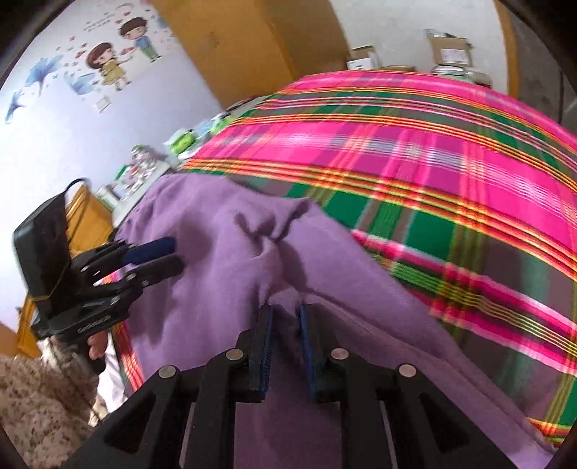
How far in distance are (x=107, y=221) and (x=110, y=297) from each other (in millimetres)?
1297

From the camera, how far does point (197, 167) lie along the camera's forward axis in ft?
1.217

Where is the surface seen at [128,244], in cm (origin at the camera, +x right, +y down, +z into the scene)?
(-16.8, -0.9, 19.3)

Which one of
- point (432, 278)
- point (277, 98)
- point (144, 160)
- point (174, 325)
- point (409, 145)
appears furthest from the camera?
point (144, 160)

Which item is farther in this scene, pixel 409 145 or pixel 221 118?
pixel 221 118

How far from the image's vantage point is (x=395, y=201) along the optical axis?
167 mm

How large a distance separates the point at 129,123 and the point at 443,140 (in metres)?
1.612

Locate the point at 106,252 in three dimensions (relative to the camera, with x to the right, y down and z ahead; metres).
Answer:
(-0.197, -0.001, 0.183)

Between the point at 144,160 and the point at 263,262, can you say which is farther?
the point at 144,160

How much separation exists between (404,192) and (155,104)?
5.302 feet

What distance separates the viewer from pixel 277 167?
0.849 feet

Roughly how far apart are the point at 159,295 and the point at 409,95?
0.459 metres

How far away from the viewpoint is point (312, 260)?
15.9 centimetres

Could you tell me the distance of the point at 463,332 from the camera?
0.097 metres

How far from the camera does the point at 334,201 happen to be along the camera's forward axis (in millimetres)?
193

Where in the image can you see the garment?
(216, 253)

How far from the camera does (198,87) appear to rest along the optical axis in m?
1.169

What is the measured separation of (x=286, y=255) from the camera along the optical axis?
169mm
